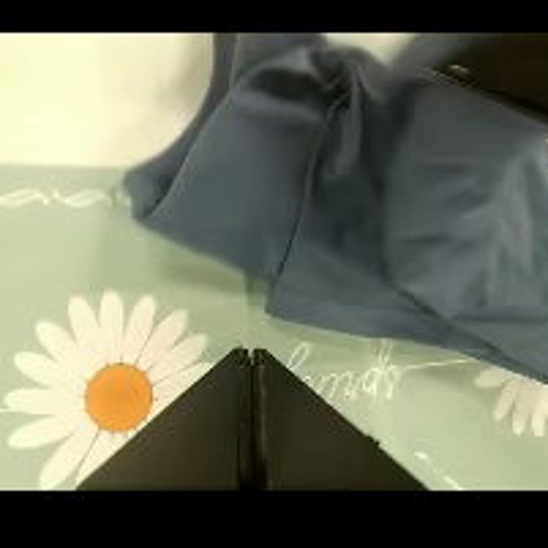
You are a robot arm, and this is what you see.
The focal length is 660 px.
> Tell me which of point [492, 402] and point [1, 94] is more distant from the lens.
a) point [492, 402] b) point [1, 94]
a) point [492, 402]
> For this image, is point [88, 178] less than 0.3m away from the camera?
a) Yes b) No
b) No
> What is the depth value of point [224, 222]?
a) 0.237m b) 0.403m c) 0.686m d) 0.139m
b) 0.403m
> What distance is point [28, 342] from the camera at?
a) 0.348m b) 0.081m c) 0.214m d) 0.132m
a) 0.348m
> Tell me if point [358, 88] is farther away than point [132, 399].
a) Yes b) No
a) Yes
